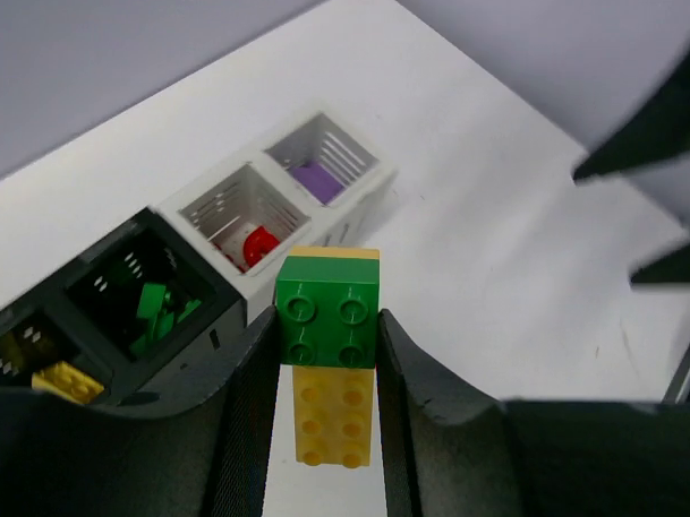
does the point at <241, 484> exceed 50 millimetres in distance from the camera yes
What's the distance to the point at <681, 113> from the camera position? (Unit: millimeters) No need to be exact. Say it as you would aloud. two hundred forty-eight millimetres
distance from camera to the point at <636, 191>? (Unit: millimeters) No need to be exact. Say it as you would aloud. six hundred forty-six millimetres
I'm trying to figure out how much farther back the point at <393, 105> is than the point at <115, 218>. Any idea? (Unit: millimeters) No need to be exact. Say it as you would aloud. one hundred forty-seven millimetres
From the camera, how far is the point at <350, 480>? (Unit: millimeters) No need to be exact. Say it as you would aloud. four hundred fourteen millimetres
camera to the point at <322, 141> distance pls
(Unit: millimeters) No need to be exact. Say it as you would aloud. four hundred fifty-three millimetres
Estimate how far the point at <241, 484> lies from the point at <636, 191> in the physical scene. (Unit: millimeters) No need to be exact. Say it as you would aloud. seven hundred twenty-nine millimetres
